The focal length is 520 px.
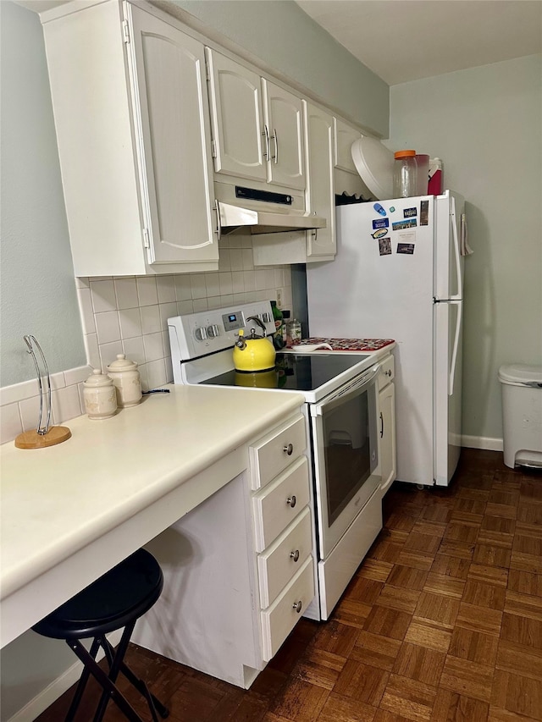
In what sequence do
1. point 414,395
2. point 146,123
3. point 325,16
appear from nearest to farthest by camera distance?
1. point 146,123
2. point 325,16
3. point 414,395

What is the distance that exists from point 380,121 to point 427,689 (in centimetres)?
298

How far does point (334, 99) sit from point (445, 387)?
1557 millimetres

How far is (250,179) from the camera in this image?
6.50 feet

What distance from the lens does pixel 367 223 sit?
2.69m

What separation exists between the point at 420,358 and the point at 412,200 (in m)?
0.80

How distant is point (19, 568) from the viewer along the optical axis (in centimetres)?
84

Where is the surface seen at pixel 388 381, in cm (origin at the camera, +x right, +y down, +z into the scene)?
(60, 10, 262)

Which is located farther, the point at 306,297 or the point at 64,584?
the point at 306,297

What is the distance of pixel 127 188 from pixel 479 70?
8.68ft

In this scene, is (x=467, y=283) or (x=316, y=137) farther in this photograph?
(x=467, y=283)

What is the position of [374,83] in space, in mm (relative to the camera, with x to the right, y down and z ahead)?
(624, -1670, 3107)

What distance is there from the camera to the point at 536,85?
2.98m

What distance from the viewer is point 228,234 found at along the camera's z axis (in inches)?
90.7

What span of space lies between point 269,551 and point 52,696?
0.81 metres

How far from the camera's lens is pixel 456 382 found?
2867 millimetres

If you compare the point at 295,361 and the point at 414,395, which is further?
the point at 414,395

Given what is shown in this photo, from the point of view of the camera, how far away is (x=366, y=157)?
2.81m

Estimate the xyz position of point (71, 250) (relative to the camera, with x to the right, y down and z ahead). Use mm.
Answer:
(-630, -350, 1632)

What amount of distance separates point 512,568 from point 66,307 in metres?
2.02

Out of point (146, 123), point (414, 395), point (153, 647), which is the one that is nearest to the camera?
point (146, 123)

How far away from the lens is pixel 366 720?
1.49m

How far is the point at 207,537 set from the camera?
1.57 meters
